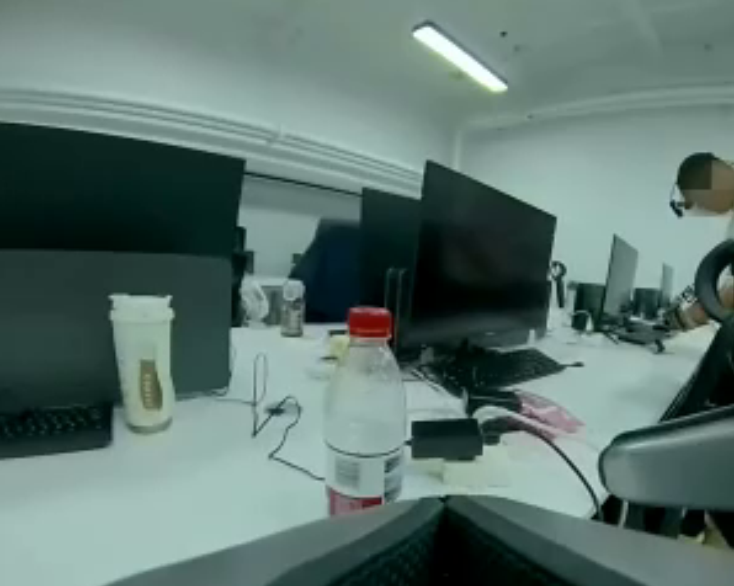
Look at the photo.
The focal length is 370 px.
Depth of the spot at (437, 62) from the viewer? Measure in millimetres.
3741
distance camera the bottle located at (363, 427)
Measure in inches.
10.3
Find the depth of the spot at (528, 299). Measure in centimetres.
102.1
